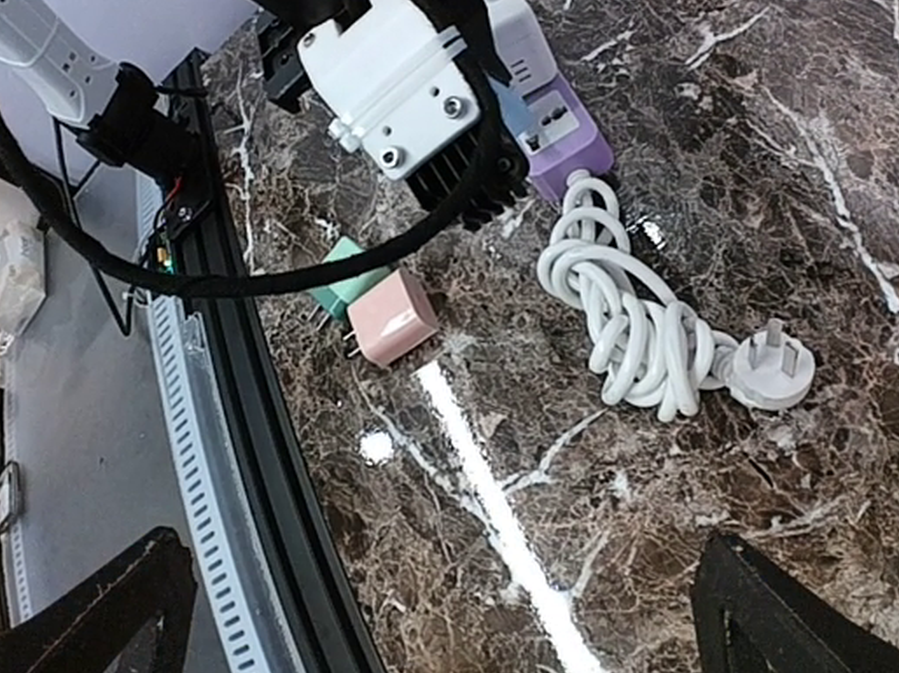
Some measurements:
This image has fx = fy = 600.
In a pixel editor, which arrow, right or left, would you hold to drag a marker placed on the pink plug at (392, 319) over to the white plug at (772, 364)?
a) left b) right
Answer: b
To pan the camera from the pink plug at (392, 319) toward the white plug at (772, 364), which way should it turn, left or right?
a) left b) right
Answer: b
